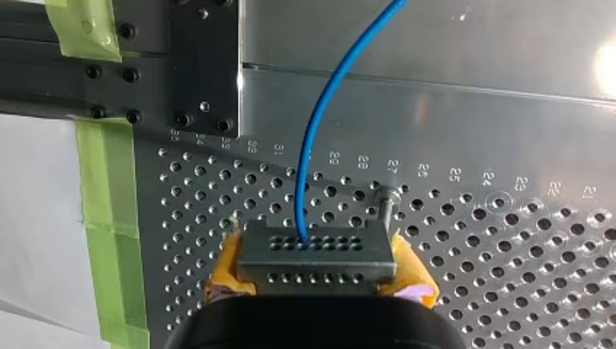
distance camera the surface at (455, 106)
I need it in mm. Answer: About 271 millimetres from the camera.
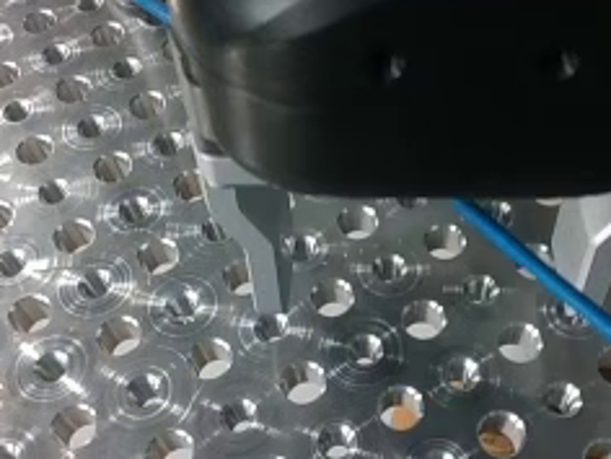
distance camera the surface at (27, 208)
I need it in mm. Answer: About 188 millimetres from the camera.
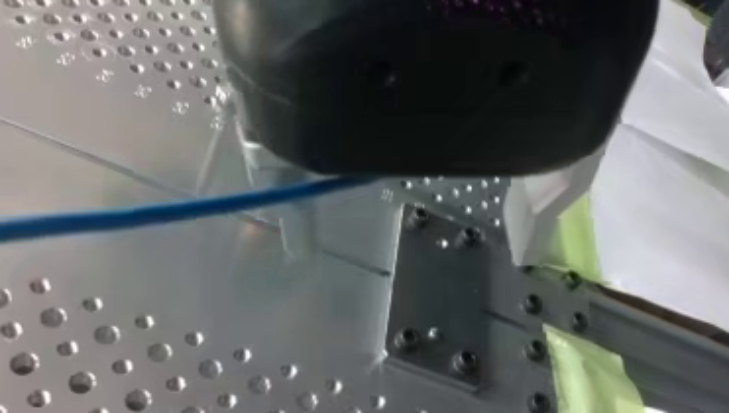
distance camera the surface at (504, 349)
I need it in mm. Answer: About 296 millimetres from the camera.
